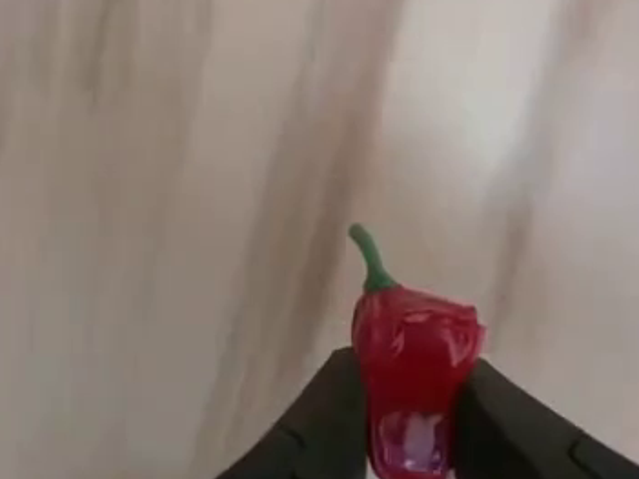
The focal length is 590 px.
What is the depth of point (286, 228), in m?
0.156
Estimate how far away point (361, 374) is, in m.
0.094
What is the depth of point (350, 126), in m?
0.152
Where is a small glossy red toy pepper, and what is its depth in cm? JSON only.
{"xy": [414, 379], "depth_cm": 9.3}
